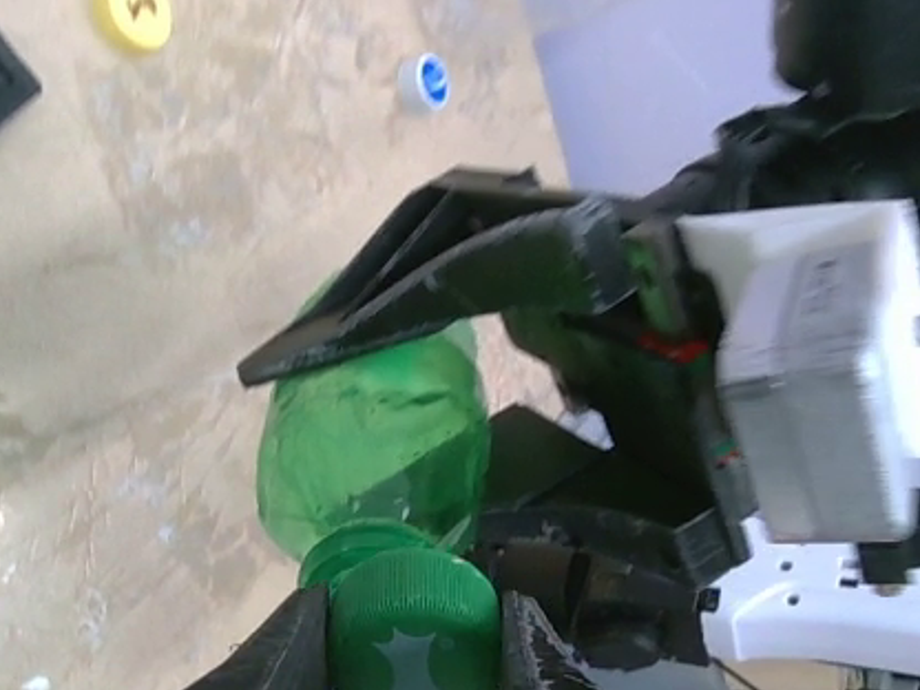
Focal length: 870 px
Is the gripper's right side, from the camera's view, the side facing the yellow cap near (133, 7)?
no
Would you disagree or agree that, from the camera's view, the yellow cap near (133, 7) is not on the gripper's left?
disagree
